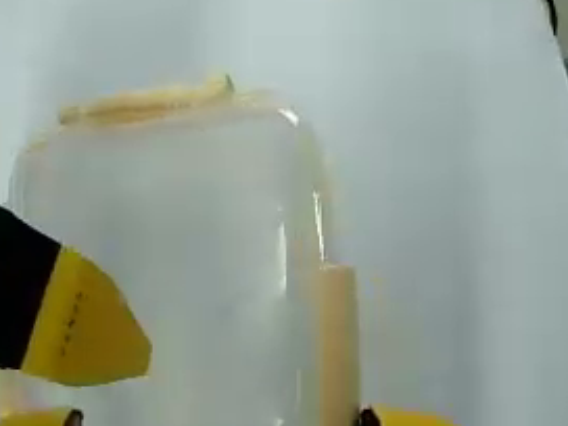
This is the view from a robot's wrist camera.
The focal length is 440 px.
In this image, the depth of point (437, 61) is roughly 20.5 centimeters.
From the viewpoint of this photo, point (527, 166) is 19.1 centimeters away.
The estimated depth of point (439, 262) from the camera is 18.8 centimeters.
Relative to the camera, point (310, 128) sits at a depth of 20.5 centimeters.
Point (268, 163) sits 20.1 centimeters from the camera.
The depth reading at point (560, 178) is 18.7 centimeters.
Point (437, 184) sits 19.4 centimeters from the camera.
